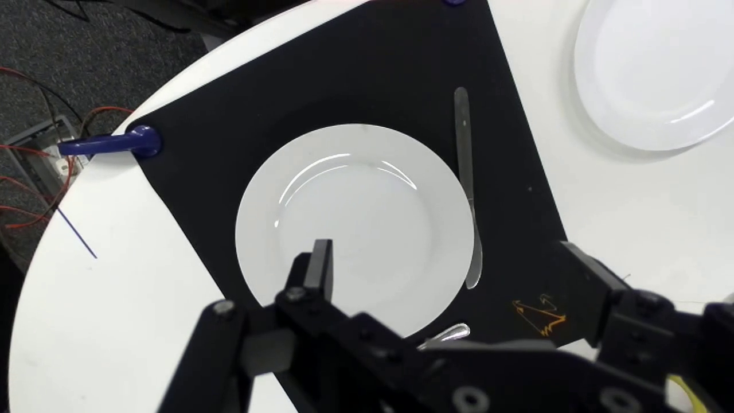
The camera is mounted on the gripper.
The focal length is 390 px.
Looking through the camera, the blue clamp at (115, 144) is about 370 mm away.
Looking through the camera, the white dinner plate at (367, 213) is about 411 mm away.
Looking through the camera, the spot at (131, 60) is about 1067 mm away.
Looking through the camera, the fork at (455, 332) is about 458 mm away.
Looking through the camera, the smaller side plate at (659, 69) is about 376 mm away.
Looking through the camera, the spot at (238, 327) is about 100 mm away.
